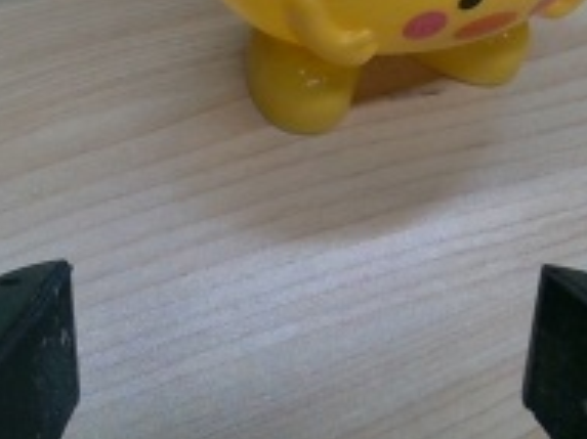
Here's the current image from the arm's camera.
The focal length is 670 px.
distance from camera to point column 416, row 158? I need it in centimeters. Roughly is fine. 19 cm.
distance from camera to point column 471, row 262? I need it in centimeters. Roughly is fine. 17 cm.
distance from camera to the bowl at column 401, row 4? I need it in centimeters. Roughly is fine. 15 cm.
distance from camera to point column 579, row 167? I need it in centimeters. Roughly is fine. 20 cm.
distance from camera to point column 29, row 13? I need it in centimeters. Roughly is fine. 19 cm.
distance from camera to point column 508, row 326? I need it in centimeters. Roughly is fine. 16 cm.
